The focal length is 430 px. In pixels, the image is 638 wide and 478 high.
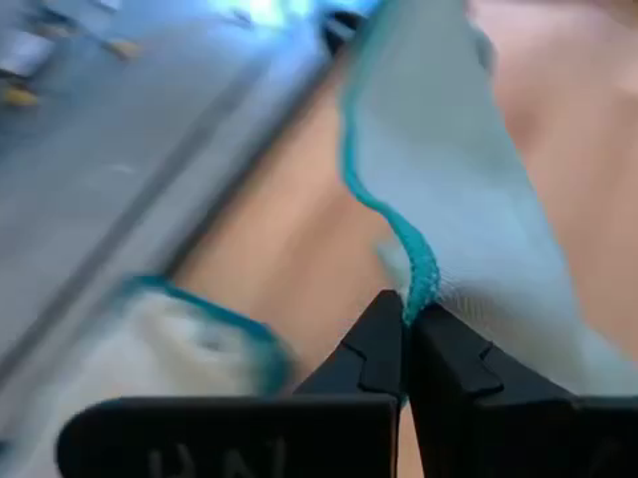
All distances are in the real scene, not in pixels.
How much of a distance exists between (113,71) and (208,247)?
260.2 cm

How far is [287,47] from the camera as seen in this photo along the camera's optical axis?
226.6 cm

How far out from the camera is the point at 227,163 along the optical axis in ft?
6.31

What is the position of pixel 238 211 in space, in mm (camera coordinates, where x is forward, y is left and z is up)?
(518, 93, 32)

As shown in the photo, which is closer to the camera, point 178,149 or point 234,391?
point 234,391

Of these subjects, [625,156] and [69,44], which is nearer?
[625,156]

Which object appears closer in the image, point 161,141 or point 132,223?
point 132,223

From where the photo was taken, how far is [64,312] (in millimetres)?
1745

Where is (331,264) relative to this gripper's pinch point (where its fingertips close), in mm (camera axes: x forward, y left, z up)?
(329, 7, -6)

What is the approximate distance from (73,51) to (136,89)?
837 mm

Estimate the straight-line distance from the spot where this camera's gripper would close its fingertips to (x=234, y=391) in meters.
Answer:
0.26

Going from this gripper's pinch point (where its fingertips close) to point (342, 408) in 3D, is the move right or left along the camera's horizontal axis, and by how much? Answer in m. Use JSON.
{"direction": "left", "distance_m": 0.019}

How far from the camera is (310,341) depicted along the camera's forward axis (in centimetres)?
40.1

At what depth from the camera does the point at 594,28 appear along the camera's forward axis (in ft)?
1.61

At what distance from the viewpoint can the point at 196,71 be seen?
2.39 m

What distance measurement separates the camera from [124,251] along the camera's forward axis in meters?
1.82

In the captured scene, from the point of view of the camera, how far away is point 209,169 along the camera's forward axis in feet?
6.37

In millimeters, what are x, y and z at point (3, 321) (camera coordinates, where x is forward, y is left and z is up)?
(1822, 1250, -332)

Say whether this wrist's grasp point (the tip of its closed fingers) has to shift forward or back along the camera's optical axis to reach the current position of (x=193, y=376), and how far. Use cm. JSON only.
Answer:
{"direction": "forward", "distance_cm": 23.7}

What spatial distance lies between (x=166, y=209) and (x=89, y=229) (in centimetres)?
37.1

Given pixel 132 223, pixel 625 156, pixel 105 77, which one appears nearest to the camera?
pixel 625 156

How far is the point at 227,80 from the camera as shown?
2.26m

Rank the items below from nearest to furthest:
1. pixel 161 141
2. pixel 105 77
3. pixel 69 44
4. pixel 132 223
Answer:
pixel 132 223
pixel 161 141
pixel 105 77
pixel 69 44

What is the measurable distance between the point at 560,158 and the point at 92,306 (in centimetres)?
173.9

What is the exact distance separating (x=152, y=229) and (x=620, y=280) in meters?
1.78

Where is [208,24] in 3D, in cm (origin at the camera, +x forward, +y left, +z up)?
(262.0, 65.1, 127.1)

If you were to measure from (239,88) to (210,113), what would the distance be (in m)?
0.20
